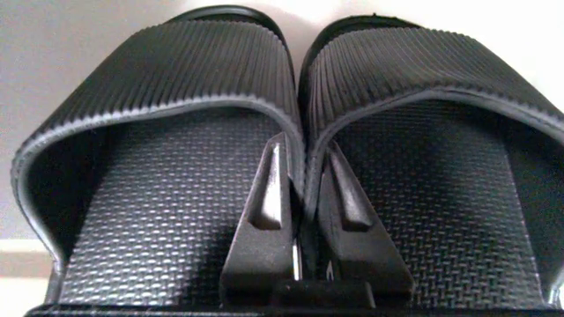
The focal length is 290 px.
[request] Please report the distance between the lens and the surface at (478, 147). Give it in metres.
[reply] The camera is 0.193 metres from the surface at (478, 147).
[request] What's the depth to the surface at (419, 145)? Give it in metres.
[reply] Somewhere near 0.204 metres.
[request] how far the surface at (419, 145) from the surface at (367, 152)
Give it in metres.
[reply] They're about 0.036 metres apart.
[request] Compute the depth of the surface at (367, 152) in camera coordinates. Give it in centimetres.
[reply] Approximately 21.1 centimetres.
